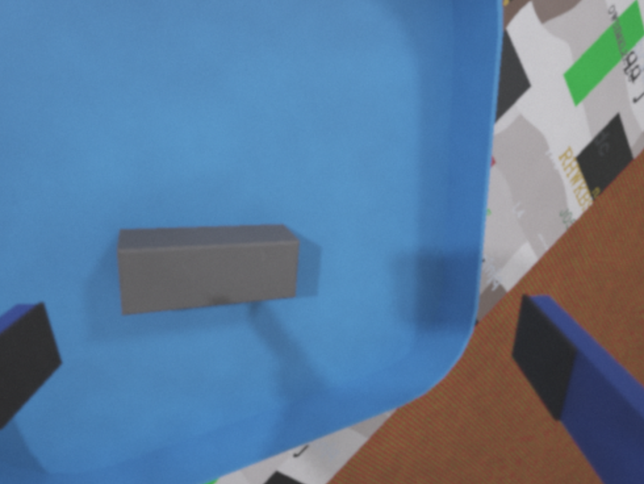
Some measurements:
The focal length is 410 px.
**Quick one: depth of the tray at column 228, row 145 (m)? Round it. Answer in a sentence.**
From where the picture was taken, the tray at column 228, row 145 is about 0.18 metres away.

**How far does the camera sit from the block at column 205, row 266 (m)? Round it. Answer in a sentence.**
The block at column 205, row 266 has a depth from the camera of 0.17 metres.

**Pixel column 568, row 271 — depth (m)? Round it. Answer in a sentence.**
Pixel column 568, row 271 has a depth from the camera of 1.67 metres.

**If I drew a straight line from the tray at column 228, row 145 to pixel column 568, row 271, how long would it be (m)? Round it. Answer in a sentence.**
The 3D distance between the tray at column 228, row 145 and pixel column 568, row 271 comes to 1.83 metres.

**Say whether pixel column 159, row 117 sits closer to the lens than pixel column 283, row 435 does.**
yes

**How far into the scene is pixel column 444, row 388, counting from the camera (m)? Round it. Answer in a sentence.**
The camera's distance to pixel column 444, row 388 comes out to 1.63 metres.

